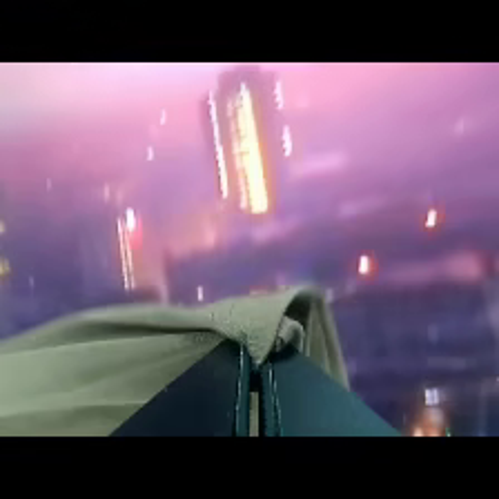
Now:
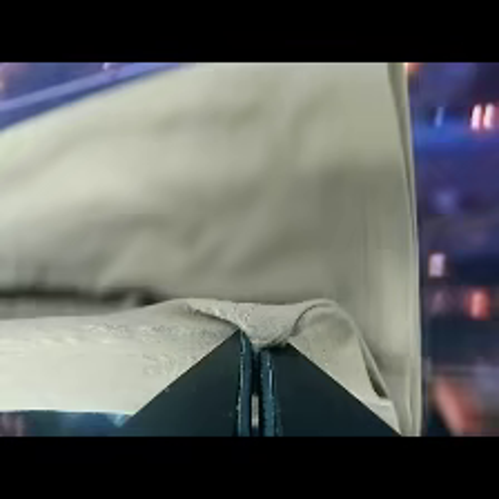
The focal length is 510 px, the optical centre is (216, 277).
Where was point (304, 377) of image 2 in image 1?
on the gripper
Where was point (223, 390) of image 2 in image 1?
on the gripper
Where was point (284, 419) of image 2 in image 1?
on the gripper
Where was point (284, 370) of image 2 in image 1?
on the gripper
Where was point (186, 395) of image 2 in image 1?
on the gripper
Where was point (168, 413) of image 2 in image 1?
on the gripper
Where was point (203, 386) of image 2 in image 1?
on the gripper
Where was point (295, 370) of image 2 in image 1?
on the gripper
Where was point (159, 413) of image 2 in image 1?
on the gripper
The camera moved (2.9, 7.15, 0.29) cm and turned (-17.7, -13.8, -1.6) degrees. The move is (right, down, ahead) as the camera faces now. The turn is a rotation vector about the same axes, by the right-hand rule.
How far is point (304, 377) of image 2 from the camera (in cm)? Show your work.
Same point in image 1: it moves with the camera, so can't triangulate
Depth by eye ≈ 13.1 cm
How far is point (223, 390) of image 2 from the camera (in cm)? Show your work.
Same point in image 1: it moves with the camera, so can't triangulate
Depth by eye ≈ 12.3 cm
